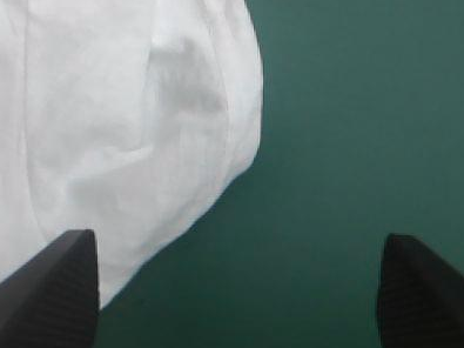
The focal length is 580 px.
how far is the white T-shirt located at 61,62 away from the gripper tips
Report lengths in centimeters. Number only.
13.7
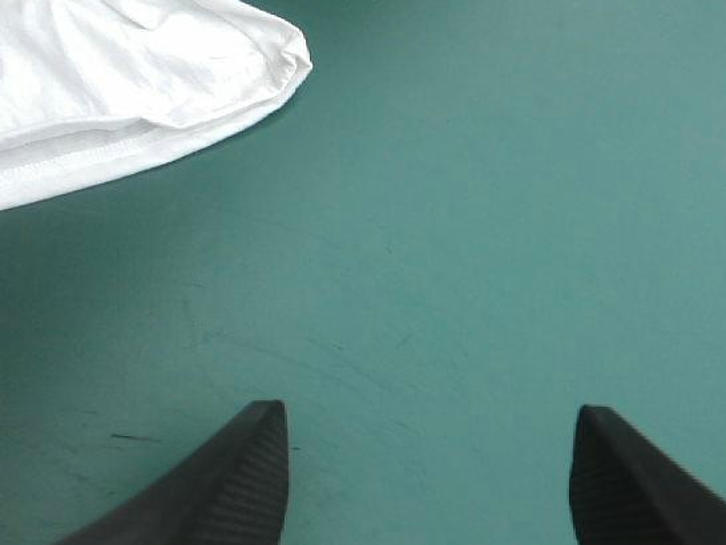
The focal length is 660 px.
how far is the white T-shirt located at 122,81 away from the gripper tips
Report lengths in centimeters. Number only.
31.2
